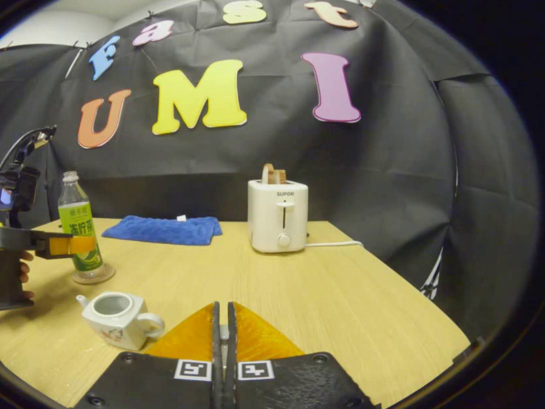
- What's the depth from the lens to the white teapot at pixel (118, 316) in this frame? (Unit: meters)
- 0.123 m
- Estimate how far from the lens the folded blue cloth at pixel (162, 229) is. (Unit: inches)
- 21.2 in
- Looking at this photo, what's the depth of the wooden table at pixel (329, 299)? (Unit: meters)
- 0.271 m
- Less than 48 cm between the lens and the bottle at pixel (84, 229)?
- yes
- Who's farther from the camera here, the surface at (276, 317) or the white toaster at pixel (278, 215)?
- the white toaster at pixel (278, 215)
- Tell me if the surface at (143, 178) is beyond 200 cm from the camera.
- no
